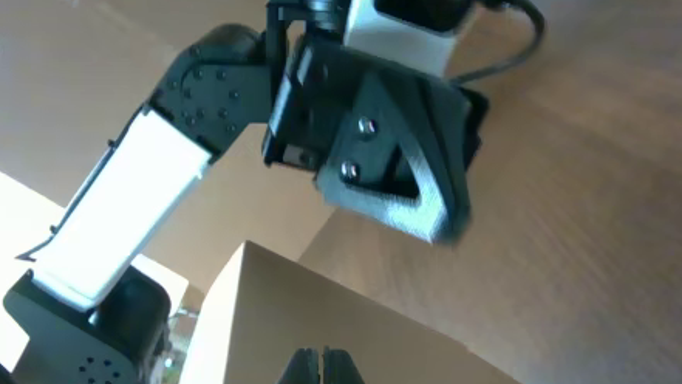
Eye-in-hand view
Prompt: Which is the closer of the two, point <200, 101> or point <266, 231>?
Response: Point <200, 101>.

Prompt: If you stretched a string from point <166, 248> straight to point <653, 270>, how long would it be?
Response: 86.8 centimetres.

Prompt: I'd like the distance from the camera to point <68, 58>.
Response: 83.6 centimetres.

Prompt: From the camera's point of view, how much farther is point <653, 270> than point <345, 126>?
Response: 9.2 centimetres.

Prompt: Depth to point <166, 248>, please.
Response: 99.3 centimetres.

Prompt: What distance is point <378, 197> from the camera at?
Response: 20.4 centimetres.

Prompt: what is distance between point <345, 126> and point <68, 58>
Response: 79.4 centimetres.

